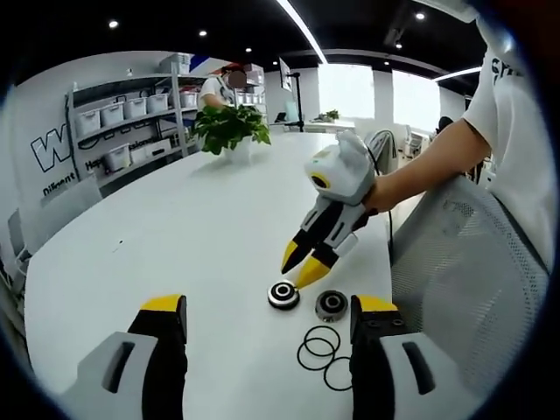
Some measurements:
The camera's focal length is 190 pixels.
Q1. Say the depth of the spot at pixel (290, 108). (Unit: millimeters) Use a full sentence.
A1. The spot at pixel (290, 108) lies at roughly 1917 millimeters from the camera.

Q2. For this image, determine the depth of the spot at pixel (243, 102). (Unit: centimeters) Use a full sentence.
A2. From the lens, the spot at pixel (243, 102) is about 334.6 centimeters away.

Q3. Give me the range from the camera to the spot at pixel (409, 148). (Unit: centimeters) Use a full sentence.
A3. The range from the camera to the spot at pixel (409, 148) is 377.4 centimeters.

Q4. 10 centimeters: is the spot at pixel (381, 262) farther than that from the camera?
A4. yes

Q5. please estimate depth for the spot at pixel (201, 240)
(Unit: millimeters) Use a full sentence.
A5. In this image, the depth of the spot at pixel (201, 240) is roughly 359 millimeters.

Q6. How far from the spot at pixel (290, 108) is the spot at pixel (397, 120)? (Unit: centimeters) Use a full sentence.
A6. The distance of the spot at pixel (397, 120) from the spot at pixel (290, 108) is about 438.1 centimeters.

